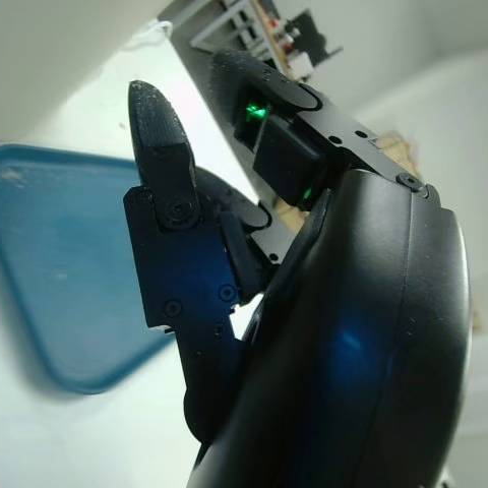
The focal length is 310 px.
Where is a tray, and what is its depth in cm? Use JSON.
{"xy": [49, 264], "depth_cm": 19.7}
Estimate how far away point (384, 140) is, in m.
3.48
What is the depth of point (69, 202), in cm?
22.7
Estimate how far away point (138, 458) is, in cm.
20.6
